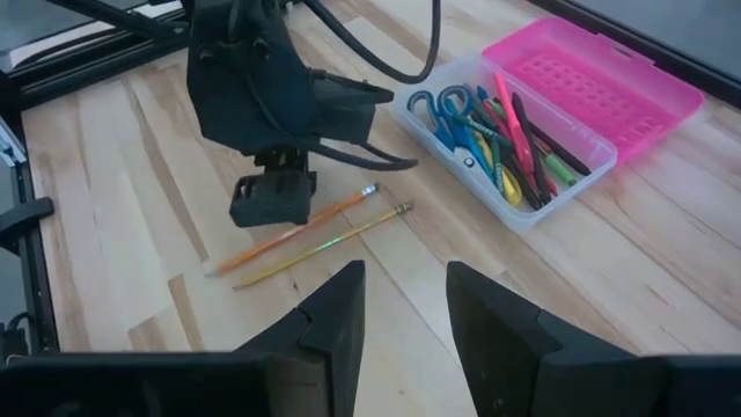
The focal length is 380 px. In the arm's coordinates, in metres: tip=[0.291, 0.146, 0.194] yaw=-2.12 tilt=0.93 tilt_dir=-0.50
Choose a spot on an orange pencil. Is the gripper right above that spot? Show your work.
Orange pencil: at (325, 214)
Where the gripper would land: (399, 383)
Error right in the image: about -0.070 m
Error up in the image: about 0.161 m
Image right, in the arm's axes = (cos(yaw), sin(yaw)) = (cos(-2.12), sin(-2.12)) = (-0.522, -0.853)
Image up, in the arm's axes = (-sin(yaw), cos(yaw)) = (0.853, -0.522)
Move = error right * image right + error up * image up = -0.070 * (-0.522, -0.853) + 0.161 * (0.853, -0.522) = (0.174, -0.024) m
Goal = tip + move = (0.291, 0.146) + (0.174, -0.024) = (0.465, 0.122) m
Length of the move = sqrt(0.174^2 + (-0.024)^2) = 0.176 m
Lined up (within 0.02 m)? 0.176 >= 0.02, so no
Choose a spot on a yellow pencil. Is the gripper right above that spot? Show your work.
Yellow pencil: at (402, 207)
Where the gripper would land: (399, 383)
Error right in the image: about 0.008 m
Error up in the image: about 0.167 m
Image right, in the arm's axes = (cos(yaw), sin(yaw)) = (cos(-2.12), sin(-2.12)) = (-0.522, -0.853)
Image up, in the arm's axes = (-sin(yaw), cos(yaw)) = (0.853, -0.522)
Move = error right * image right + error up * image up = 0.008 * (-0.522, -0.853) + 0.167 * (0.853, -0.522) = (0.138, -0.094) m
Goal = tip + move = (0.291, 0.146) + (0.138, -0.094) = (0.429, 0.052) m
Length of the move = sqrt(0.138^2 + (-0.094)^2) = 0.167 m
Lined up (within 0.02 m)? 0.167 >= 0.02, so no
